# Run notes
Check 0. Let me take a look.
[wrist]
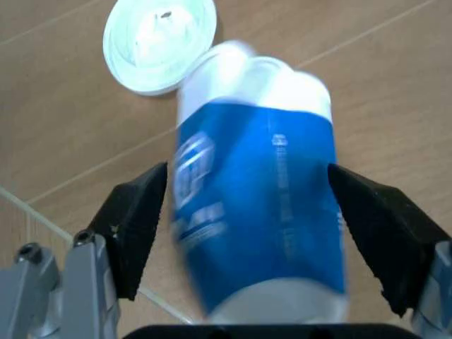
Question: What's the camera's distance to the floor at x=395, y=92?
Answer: 18.0 centimeters

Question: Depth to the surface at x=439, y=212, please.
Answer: 15.3 centimeters

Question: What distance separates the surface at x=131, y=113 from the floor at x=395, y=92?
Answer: 21.8 centimeters

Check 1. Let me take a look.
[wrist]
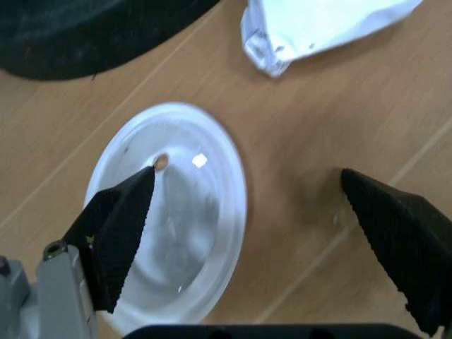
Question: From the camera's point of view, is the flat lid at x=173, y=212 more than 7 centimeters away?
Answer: yes

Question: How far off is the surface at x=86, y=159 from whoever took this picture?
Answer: 17.7 centimeters

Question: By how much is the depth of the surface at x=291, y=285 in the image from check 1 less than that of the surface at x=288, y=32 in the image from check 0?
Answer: 8.3 centimeters

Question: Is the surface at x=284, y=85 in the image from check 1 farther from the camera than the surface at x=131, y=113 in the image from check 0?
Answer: no

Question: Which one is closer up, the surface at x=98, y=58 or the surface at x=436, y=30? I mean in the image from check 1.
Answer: the surface at x=436, y=30

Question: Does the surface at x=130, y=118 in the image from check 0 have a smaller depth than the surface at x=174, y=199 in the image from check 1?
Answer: no

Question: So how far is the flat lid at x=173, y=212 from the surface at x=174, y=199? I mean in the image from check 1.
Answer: 0.6 centimeters

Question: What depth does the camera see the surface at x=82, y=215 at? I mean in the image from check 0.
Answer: 18.0 centimeters

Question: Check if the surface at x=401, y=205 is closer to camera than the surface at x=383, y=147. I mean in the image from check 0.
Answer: yes

